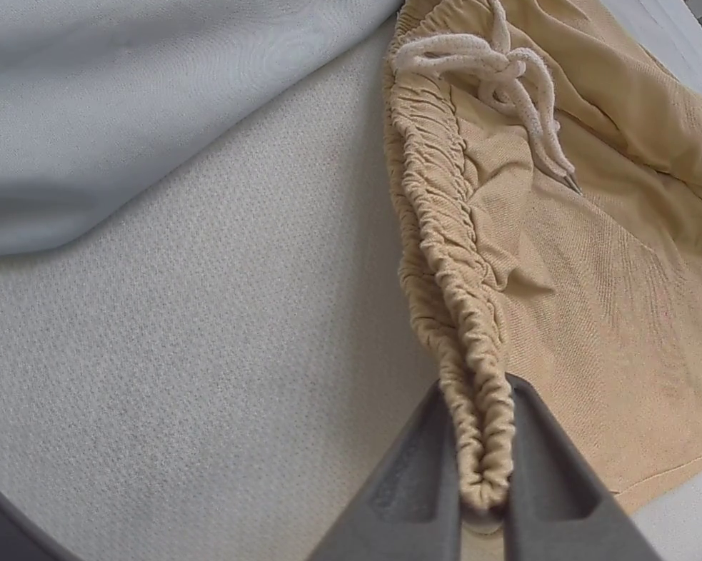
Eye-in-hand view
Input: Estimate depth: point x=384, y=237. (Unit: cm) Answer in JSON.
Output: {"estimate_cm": 12.8}
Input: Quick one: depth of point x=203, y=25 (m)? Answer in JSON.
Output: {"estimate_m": 0.092}
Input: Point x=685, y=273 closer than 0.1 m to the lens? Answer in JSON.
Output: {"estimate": false}
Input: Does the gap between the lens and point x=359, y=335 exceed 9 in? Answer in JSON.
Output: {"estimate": false}
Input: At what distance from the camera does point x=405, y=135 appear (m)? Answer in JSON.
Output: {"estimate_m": 0.105}
